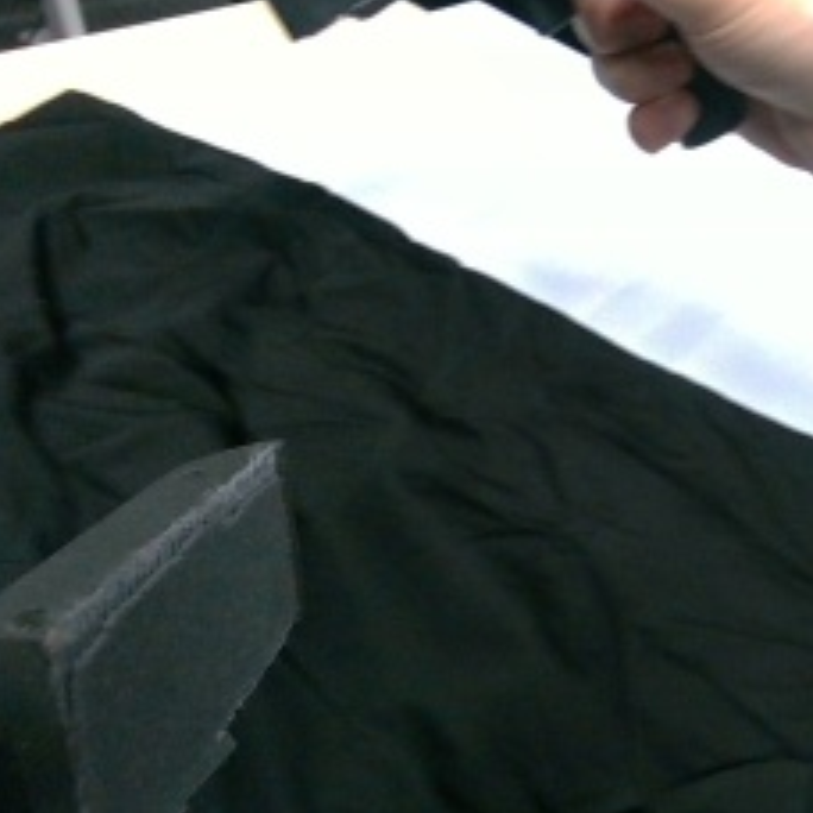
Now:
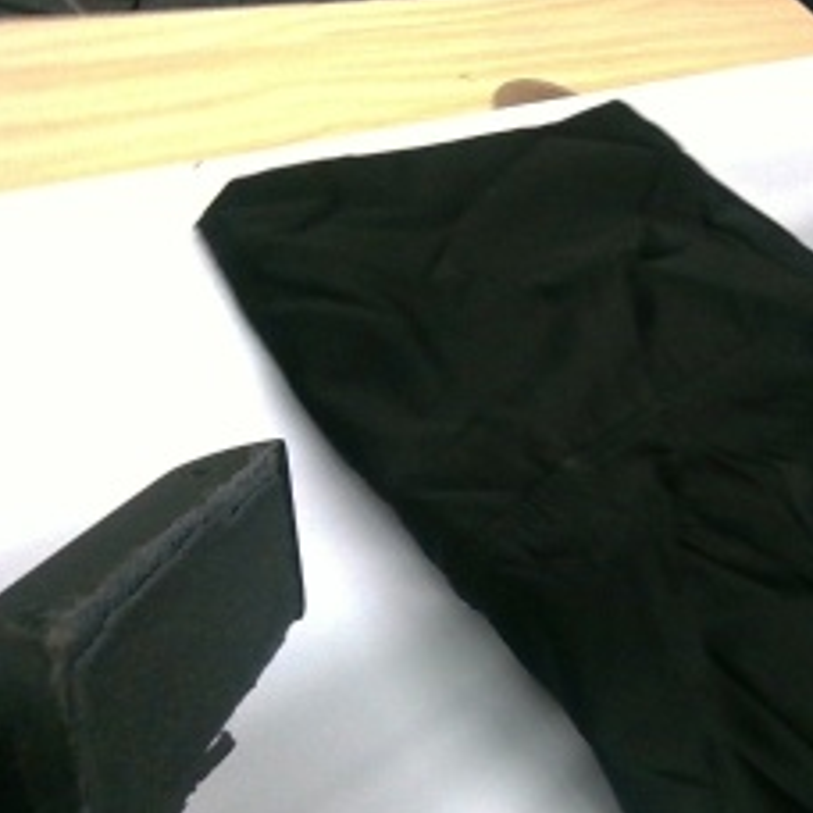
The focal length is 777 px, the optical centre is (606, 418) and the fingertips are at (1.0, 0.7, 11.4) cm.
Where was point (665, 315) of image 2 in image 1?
[102, 246]
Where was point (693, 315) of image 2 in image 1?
[129, 243]
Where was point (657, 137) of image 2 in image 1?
[116, 112]
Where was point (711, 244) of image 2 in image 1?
[173, 185]
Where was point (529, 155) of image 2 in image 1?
out of view
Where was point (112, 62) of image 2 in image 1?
out of view
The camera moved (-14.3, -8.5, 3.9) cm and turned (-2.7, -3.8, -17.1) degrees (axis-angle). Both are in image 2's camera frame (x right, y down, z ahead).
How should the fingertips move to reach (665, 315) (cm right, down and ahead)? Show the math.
In image 1: (102, 246)
Lens distortion: small
Corrected for the turn = (102, 246) rotated by (2.7, 3.8, 17.1) degrees = (240, 84)
Disparity in x = 240 - 665 = -425 px
Pixels from centre = 240 - 606 = -366 px
Depth = (focal length * move right - pixels from centre * move ahead) / disparity = (777 * (-14.3) - (-366) * 3.9) / (-425) = (-11111.1 - (-1427.4)) / (-425) = -9683.7 / (-425) = 22.8 cm
Right of the camera = (x - centre x) * depth / focal length = (665 - 606) * 22.8 / 777 = 1.7 cm
Down from the camera = (y - centre y) * depth / focal length = (315 - 418) * 22.8 / 777 = -3.0 cm
Offset = (right, down, depth) - fingertips = (1.7, -3.0, 22.8) - (1.0, 0.7, 11.4) = (0.7, -3.7, 11.4) cm
Between the fingers? no
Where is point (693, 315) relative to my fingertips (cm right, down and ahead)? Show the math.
In image 1: (129, 243)
Lens distortion: small
Corrected for the turn = (129, 243) rotated by (2.7, 3.8, 17.1) degrees = (265, 88)
Disparity in x = 265 - 693 = -428 px
Pixels from centre = 265 - 606 = -341 px
Depth = (focal length * move right - pixels from centre * move ahead) / disparity = (777 * (-14.3) - (-341) * 3.9) / (-428) = (-11111.1 - (-1329.9)) / (-428) = -9781.2 / (-428) = 22.9 cm
Right of the camera = (x - centre x) * depth / focal length = (693 - 606) * 22.9 / 777 = 2.6 cm
Down from the camera = (y - centre y) * depth / focal length = (315 - 418) * 22.9 / 777 = -3.0 cm
Offset = (right, down, depth) - fingertips = (2.6, -3.0, 22.9) - (1.0, 0.7, 11.4) = (1.6, -3.7, 11.5) cm
Between the fingers? no
